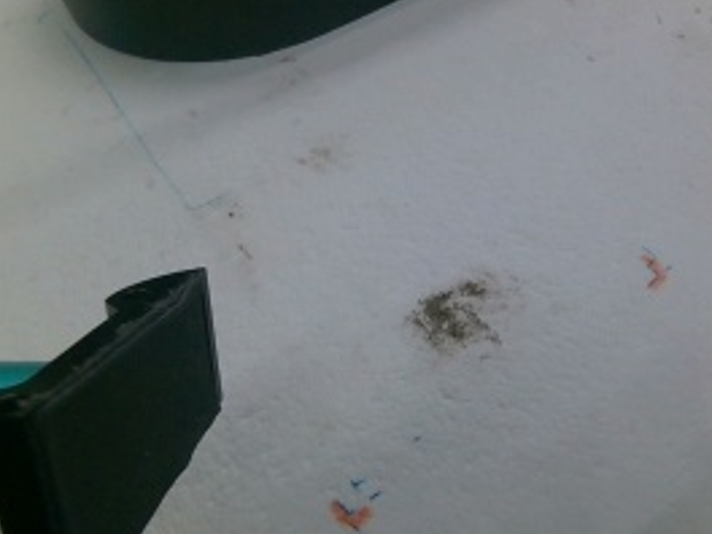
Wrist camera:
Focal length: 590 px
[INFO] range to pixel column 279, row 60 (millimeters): 228
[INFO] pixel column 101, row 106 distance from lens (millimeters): 226
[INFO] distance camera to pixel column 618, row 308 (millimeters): 146
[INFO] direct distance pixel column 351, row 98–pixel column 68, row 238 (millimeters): 101
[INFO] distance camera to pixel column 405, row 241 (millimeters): 170
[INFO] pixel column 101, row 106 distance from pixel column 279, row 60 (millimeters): 66
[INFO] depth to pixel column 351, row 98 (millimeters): 210
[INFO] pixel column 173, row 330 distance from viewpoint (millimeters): 85
